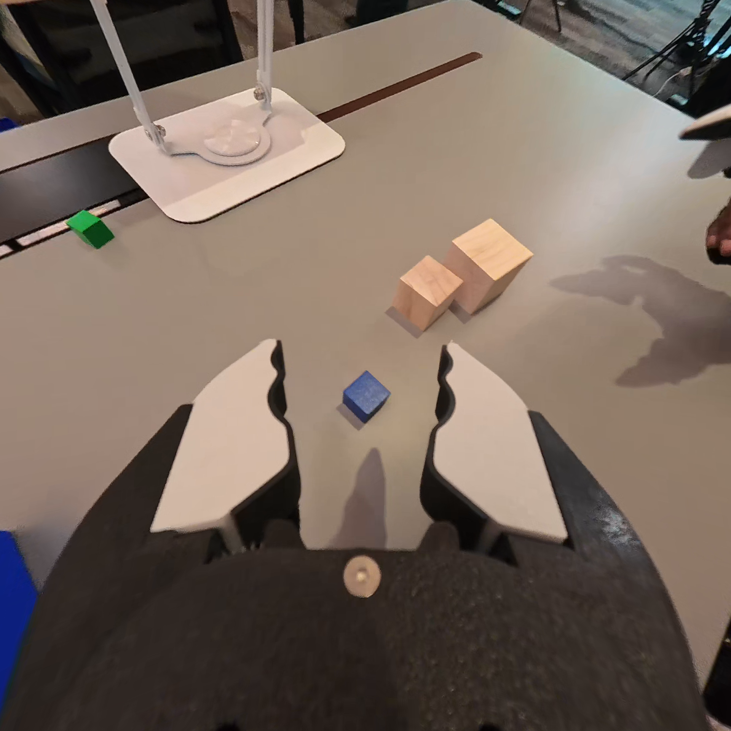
What's the camera depth reading for the spot at (723, 199)? Answer: 40.2 cm
what is distance of the spot at (697, 522) to the camera Answer: 23.1 cm
i need the depth for the spot at (103, 325) Answer: 25.2 cm
How far would I have to move to get from the spot at (697, 522) to the spot at (10, 276) in a straight line? Answer: 58.8 cm
how far is the spot at (723, 199) from the spot at (103, 325) in real life Answer: 72.6 cm
Which is further into the scene, the spot at (115, 108) or the spot at (533, 398)? Answer: the spot at (115, 108)
